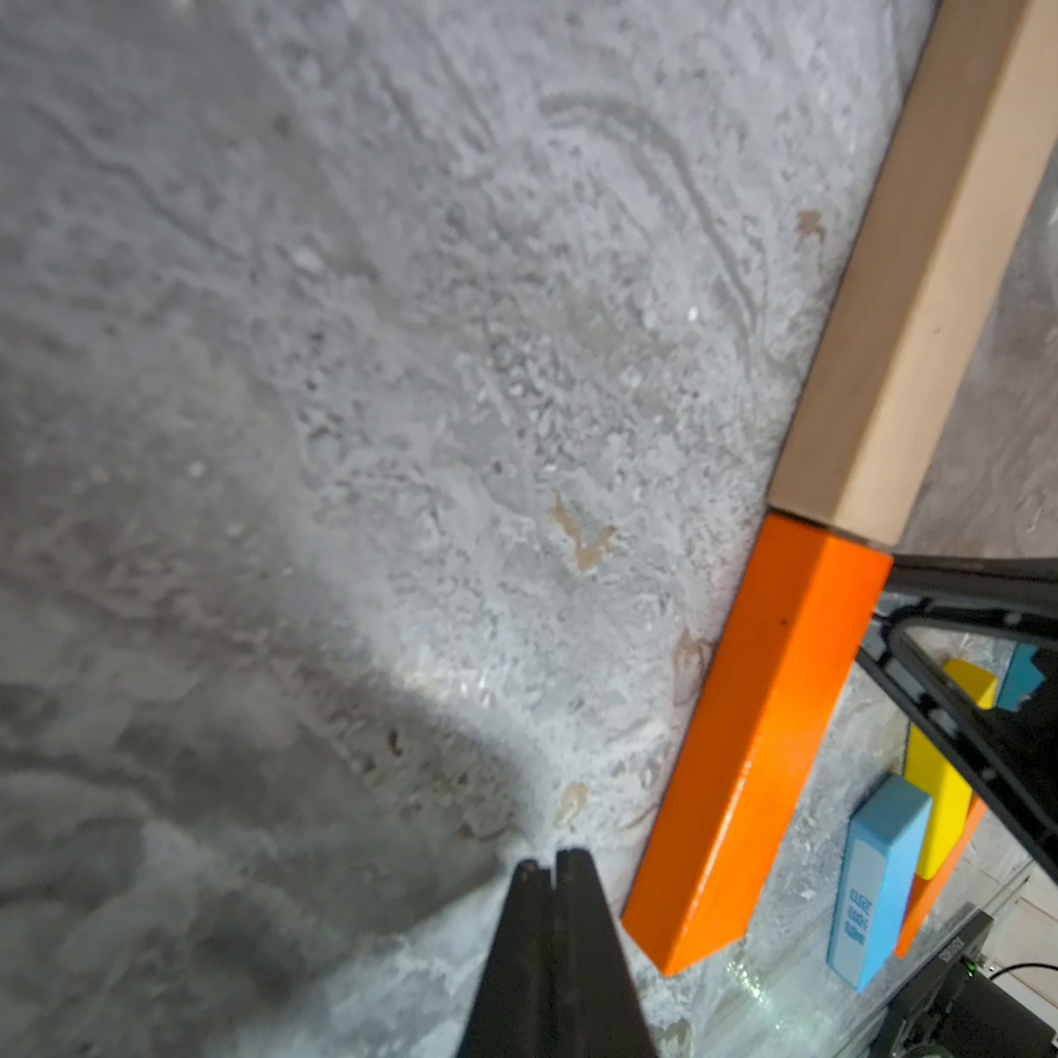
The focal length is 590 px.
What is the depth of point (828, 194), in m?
0.097
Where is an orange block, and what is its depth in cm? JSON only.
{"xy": [812, 582], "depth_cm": 10.6}
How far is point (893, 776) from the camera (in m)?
0.214
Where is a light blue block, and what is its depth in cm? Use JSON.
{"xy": [889, 824], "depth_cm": 19.9}
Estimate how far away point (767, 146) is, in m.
0.086
